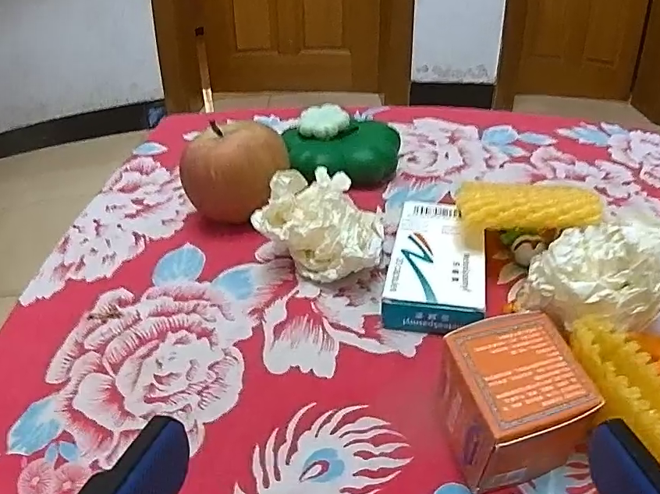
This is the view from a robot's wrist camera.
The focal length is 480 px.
Centring the white-and-teal box at pixel [437, 275] horizontally in the photo means moving it to the left.
Horizontal move in the image needed to bring the apple at pixel [230, 170] to the green toy at pixel [343, 146]: right.
the on-screen vertical direction for getting the white-and-teal box at pixel [437, 275] to the apple at pixel [230, 170] is up
If the robot picked up the orange box at pixel [511, 396], it would carry it to the apple at pixel [230, 170] by moving it to the left in the frame.
